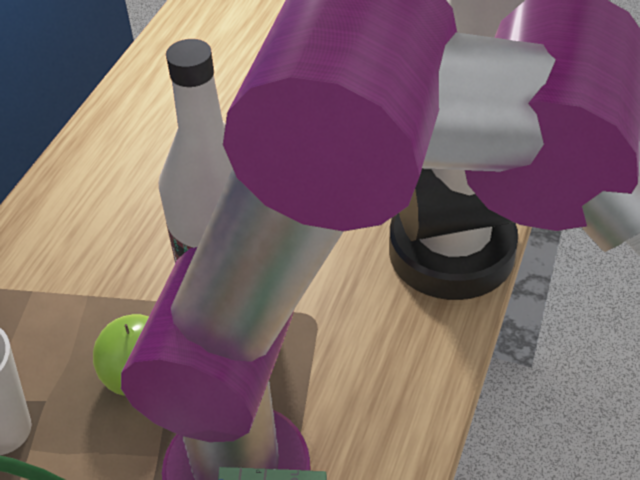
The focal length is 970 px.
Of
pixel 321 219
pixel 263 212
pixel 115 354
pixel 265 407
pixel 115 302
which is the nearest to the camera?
pixel 321 219

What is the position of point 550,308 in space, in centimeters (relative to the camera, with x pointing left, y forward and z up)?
(-45.2, 190.9, -13.4)

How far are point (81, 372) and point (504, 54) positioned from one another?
0.52 m

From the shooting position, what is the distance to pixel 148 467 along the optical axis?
77.1 centimetres

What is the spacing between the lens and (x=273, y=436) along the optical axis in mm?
692

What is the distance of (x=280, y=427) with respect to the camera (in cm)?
75.1

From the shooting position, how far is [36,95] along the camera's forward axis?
1.38 metres

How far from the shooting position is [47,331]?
2.840ft

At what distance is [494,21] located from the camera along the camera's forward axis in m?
0.63

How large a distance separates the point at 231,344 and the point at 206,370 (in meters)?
0.02

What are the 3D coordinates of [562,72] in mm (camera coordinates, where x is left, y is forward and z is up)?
(-115, 463, 80)

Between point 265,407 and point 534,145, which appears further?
point 265,407

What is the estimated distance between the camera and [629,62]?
1.594 feet

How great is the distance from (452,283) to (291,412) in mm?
181

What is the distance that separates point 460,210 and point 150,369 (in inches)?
13.08

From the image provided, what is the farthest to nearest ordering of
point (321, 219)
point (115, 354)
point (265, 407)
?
1. point (115, 354)
2. point (265, 407)
3. point (321, 219)

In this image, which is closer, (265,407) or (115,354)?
(265,407)

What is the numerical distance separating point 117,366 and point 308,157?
1.376 feet

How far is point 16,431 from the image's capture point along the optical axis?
0.77 metres

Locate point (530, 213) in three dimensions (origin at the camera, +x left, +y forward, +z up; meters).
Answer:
(-0.109, 0.503, 0.014)

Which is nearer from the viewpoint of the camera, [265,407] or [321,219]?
[321,219]

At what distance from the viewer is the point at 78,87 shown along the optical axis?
147.8 cm

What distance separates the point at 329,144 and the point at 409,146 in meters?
0.03
